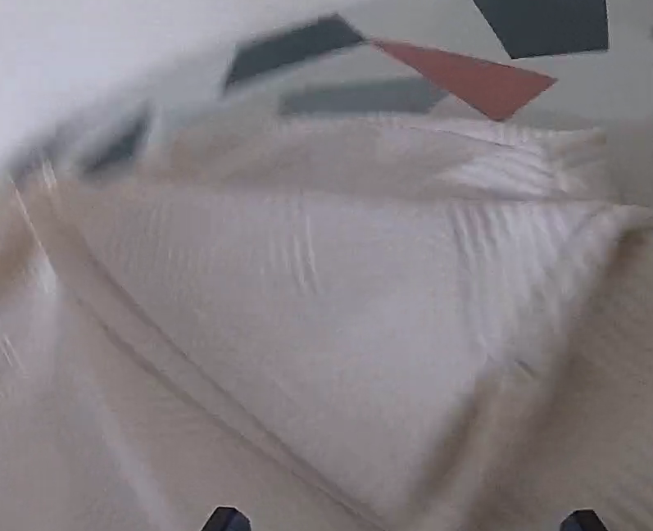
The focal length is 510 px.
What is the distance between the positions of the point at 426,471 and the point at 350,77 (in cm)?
20.4

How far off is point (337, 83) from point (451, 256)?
0.136 meters

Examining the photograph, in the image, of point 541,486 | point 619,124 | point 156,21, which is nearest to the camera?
point 541,486

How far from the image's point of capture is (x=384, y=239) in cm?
17.9

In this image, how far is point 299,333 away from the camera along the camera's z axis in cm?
16.6

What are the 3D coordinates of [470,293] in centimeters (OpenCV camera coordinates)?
(4.5, 0.8, 15.4)

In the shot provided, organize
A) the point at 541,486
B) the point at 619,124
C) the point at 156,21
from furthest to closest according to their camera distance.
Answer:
the point at 156,21 > the point at 619,124 > the point at 541,486

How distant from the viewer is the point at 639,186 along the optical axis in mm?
163

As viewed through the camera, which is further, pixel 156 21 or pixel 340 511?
pixel 156 21

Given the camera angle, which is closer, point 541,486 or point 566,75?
point 541,486

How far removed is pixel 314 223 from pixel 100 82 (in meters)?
0.322

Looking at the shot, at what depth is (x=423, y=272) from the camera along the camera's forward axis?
0.165 metres

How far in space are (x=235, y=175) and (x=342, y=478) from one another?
0.150 m

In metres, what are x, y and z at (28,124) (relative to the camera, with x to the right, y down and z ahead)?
(-0.289, -0.151, 0.414)

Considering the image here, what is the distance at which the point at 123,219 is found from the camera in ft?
0.798

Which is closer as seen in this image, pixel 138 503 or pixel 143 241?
pixel 138 503

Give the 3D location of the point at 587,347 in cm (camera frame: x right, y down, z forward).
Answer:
(7.7, 2.2, 13.4)

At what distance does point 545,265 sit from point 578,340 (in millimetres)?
27

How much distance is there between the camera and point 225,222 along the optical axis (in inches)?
8.34

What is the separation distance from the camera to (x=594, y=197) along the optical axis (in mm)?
165

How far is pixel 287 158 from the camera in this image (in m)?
0.228

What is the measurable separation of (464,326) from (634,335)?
5.4 cm

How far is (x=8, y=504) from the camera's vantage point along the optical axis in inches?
6.74
